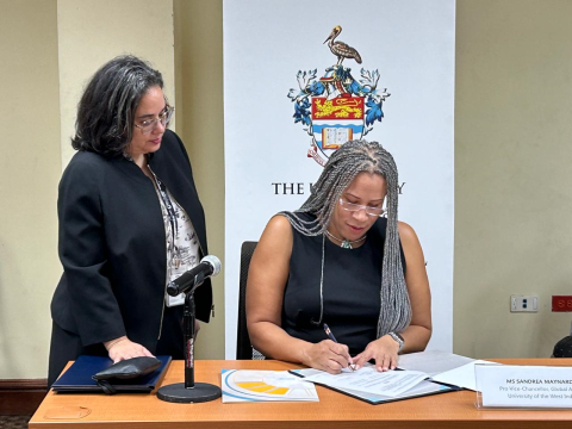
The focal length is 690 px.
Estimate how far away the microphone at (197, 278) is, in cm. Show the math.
Edges: (169, 295), (219, 259)
Real span across the line of sight ~ 13.3 cm
Span in the image = sqrt((219 - 169)**2 + (295 - 259)**2) = 62 px
Depth = focal length * real span / span in the image = 690 * 13.3 / 62 = 148.0 cm
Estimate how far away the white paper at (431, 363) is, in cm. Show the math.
Edges: (398, 361), (473, 361)
Real span across the line of sight ~ 20.5 cm
Span in the image = 473 - 398 = 75 px
Depth = focal length * real span / span in the image = 690 * 20.5 / 75 = 188.6 cm
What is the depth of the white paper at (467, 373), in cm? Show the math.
Edges: (440, 383), (495, 362)
Real span across the line of sight ~ 14.6 cm
Span in the image = sqrt((495 - 440)**2 + (383 - 362)**2) = 59 px
Depth = focal length * real span / span in the image = 690 * 14.6 / 59 = 170.7 cm
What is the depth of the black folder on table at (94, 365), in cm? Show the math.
Edges: (61, 374), (164, 374)
Real span across the line of sight ~ 23.8 cm
Span in the image = 164 - 61 = 103 px
Depth = focal length * real span / span in the image = 690 * 23.8 / 103 = 159.4 cm
